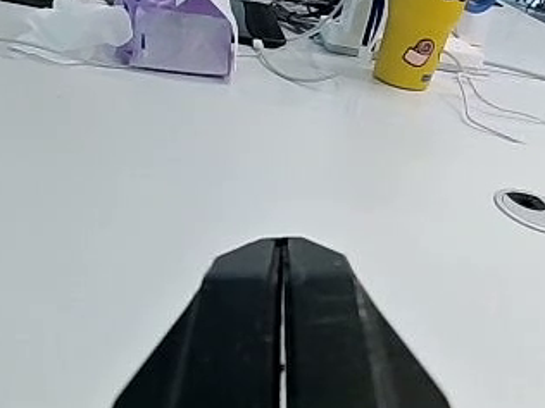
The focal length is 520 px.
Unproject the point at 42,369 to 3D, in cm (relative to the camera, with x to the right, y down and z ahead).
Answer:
(-8.6, 6.2, 19.4)

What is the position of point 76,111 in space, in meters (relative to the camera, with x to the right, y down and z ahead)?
(-0.146, -0.069, 0.392)

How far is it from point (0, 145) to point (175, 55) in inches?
8.51

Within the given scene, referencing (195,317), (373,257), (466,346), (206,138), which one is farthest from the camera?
(206,138)

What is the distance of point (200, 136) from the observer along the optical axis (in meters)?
0.394

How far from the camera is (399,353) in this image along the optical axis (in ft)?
0.215

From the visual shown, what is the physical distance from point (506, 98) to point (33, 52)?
0.532 m

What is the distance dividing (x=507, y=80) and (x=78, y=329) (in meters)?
0.696

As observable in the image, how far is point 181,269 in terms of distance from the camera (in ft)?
0.848

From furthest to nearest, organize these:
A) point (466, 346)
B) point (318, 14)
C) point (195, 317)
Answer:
point (318, 14)
point (466, 346)
point (195, 317)

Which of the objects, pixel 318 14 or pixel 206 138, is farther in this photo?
pixel 318 14

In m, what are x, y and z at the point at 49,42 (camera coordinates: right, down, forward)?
(-0.203, -0.147, 0.480)

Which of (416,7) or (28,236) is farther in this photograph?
(416,7)

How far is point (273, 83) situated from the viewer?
0.539m

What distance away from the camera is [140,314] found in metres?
0.227

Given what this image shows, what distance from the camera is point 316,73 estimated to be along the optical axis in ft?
1.961

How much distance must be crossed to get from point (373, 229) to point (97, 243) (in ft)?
0.535

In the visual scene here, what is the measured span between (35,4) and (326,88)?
0.346 meters

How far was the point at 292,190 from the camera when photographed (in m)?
0.350

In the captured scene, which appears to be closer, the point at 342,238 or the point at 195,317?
the point at 195,317

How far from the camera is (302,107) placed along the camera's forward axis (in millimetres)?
494

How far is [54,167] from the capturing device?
31.7 cm

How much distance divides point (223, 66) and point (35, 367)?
37.6 centimetres
